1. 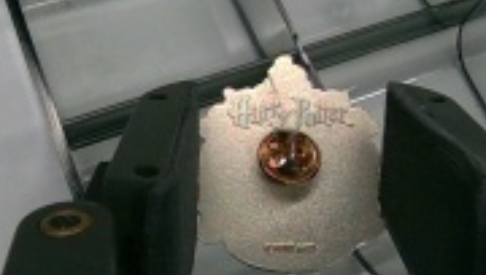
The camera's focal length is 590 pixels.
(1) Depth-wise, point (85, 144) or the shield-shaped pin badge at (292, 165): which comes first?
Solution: shield-shaped pin badge at (292, 165)
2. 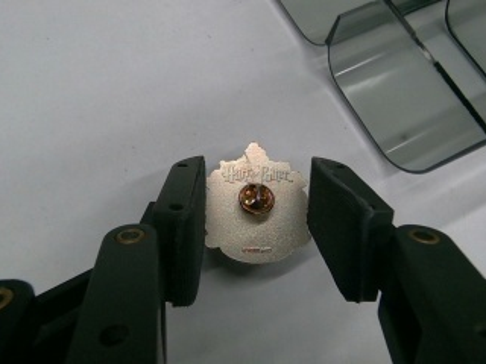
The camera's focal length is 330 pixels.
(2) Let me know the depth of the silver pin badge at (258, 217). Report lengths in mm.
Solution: 97
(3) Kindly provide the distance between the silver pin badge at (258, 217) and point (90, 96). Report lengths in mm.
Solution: 85
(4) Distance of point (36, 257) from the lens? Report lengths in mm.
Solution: 110
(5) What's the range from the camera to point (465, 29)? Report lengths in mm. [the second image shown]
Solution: 139
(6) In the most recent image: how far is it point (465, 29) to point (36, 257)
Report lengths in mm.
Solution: 189
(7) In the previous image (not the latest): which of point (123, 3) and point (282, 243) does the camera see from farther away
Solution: point (123, 3)
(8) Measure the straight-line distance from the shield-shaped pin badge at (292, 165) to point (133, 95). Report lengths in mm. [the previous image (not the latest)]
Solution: 73
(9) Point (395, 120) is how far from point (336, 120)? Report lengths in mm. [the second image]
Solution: 22
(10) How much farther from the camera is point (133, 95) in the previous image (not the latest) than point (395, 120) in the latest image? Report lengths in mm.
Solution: 30
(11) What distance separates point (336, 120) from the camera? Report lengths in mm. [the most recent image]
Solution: 132
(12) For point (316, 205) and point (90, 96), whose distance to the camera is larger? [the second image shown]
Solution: point (90, 96)
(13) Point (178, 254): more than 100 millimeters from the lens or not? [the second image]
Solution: no
